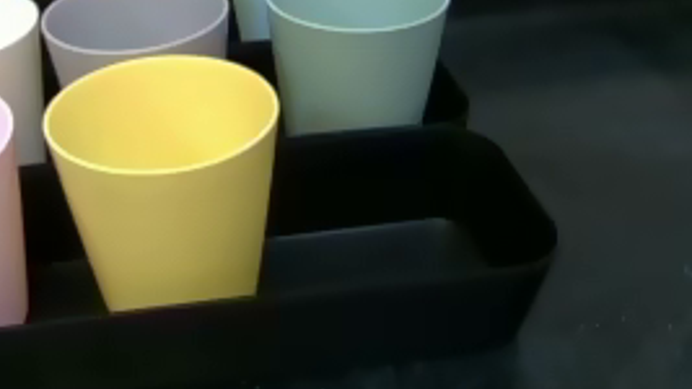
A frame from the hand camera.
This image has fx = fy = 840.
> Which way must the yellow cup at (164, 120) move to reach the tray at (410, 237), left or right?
right
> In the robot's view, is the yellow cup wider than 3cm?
Yes.
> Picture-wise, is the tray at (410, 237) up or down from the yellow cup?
down
